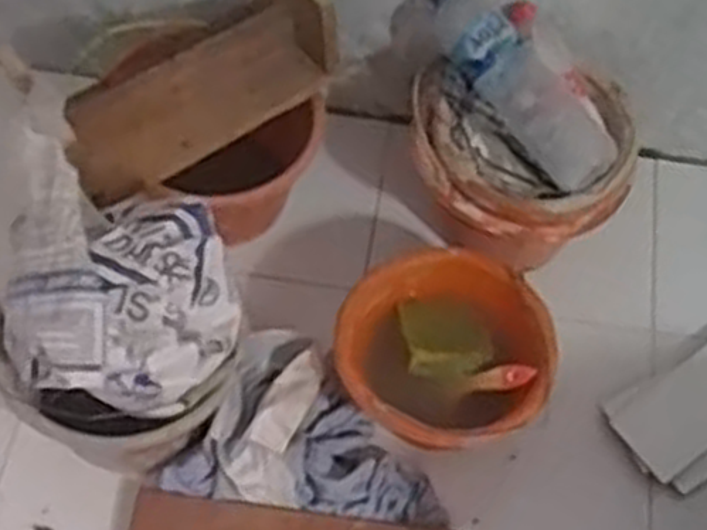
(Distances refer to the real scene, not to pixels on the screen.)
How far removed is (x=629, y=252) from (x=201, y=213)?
653mm

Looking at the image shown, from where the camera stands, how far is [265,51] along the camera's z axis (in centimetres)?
134.9

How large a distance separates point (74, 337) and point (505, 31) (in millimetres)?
635

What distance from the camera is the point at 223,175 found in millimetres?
1342

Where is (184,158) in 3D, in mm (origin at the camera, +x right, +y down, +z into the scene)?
(-203, -129, 1328)

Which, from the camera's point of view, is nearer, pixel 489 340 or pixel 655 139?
pixel 489 340

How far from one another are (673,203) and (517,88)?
0.39 m

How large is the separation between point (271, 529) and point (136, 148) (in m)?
0.48

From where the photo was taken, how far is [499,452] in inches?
53.59

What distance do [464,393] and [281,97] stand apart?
42.8cm

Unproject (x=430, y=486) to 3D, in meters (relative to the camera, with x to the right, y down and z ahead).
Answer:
(0.094, 0.271, 1.320)

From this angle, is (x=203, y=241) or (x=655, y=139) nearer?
(x=203, y=241)

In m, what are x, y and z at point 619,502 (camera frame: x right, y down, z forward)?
(0.331, 0.295, 1.330)

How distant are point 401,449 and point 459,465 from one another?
7.7 centimetres

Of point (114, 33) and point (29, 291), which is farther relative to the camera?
point (114, 33)

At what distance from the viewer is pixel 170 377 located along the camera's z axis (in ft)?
3.52

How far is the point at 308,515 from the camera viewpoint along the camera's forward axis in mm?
1287

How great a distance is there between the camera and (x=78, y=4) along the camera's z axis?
5.035 feet

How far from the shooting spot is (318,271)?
1513 millimetres

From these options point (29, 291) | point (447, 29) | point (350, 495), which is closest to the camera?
point (29, 291)

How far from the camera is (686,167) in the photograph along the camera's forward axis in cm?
160.1

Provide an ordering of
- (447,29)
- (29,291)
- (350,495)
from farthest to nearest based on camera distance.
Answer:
(447,29)
(350,495)
(29,291)

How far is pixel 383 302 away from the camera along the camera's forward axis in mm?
1331
